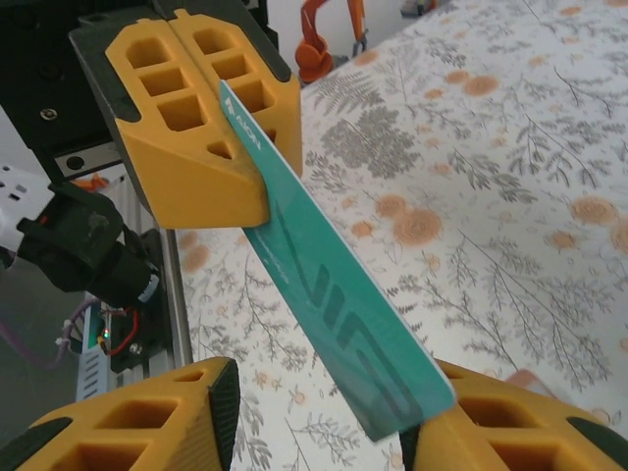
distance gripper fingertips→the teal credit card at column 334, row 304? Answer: about 0.022 m
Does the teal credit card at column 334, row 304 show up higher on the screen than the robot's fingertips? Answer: yes
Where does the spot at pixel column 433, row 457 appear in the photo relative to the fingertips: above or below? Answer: below
